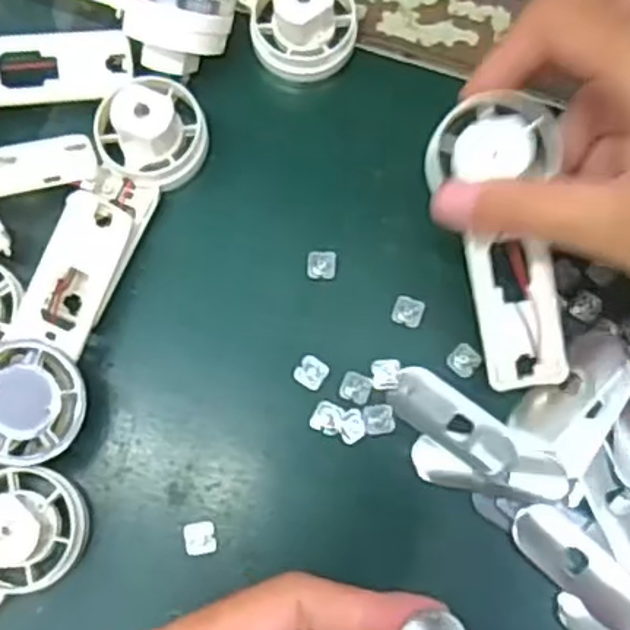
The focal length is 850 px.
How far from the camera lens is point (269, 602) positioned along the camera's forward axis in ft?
0.741

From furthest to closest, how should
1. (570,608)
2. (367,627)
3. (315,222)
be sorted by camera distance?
1. (315,222)
2. (570,608)
3. (367,627)

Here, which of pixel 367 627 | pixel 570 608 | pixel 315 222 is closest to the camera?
pixel 367 627

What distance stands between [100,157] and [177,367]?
80mm

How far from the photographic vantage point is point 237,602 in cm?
22.5

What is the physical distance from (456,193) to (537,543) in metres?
0.121

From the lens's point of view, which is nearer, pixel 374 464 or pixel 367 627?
pixel 367 627

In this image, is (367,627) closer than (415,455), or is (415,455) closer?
(367,627)

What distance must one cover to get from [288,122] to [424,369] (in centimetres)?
10.7

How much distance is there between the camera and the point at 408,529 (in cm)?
29.0

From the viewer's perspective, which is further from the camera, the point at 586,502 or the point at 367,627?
the point at 586,502

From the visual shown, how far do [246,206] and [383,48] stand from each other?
0.085 meters

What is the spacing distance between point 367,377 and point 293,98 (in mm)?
111

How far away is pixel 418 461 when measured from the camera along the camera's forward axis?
29.2 centimetres

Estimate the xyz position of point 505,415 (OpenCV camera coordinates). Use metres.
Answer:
(0.066, 0.035, 0.297)

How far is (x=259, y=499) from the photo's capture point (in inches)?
11.42

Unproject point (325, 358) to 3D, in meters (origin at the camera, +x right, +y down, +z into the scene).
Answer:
(0.004, 0.015, 0.300)

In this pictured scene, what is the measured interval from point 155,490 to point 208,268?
8.1 cm

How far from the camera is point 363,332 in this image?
0.302 m

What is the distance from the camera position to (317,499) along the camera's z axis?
291 millimetres

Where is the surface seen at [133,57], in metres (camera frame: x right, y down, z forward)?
(-0.067, -0.095, 0.311)

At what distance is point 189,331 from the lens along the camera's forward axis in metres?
0.303

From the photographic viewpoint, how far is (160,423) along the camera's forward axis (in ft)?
0.969
